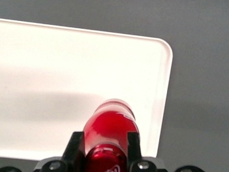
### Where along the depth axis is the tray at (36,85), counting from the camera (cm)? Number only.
47.9

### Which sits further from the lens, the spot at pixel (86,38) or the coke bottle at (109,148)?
spot at pixel (86,38)

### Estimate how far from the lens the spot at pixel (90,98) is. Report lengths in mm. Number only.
492

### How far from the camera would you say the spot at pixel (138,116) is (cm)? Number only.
50.7

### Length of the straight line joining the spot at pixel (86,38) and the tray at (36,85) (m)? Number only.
0.129

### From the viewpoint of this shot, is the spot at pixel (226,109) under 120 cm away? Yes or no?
yes

